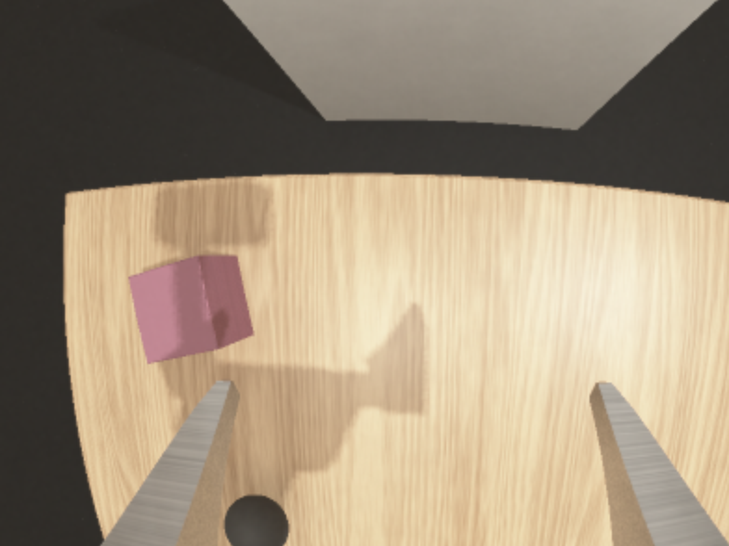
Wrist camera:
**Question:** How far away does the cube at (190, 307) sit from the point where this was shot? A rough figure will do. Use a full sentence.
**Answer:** The cube at (190, 307) appears at a camera distance of 23 centimetres.

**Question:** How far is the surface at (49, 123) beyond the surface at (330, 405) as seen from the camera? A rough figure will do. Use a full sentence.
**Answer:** The difference in camera distance, the surface at (49, 123) minus the surface at (330, 405), is 99 centimetres.

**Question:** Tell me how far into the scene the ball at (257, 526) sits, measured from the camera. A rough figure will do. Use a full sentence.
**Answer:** The range from the camera to the ball at (257, 526) is 24 centimetres.

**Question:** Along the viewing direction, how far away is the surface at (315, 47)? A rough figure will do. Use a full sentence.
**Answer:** In camera coordinates, the surface at (315, 47) has a depth of 68 centimetres.

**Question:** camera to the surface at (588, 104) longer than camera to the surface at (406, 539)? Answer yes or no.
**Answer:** yes

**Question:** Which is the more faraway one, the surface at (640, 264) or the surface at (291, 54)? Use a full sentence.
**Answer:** Ranking the surface at (640, 264) and the surface at (291, 54) by depth, the farther comes out as the surface at (291, 54).

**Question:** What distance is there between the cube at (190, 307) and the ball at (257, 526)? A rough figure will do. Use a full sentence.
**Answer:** The segment joining the cube at (190, 307) and the ball at (257, 526) has a length of 14 centimetres.

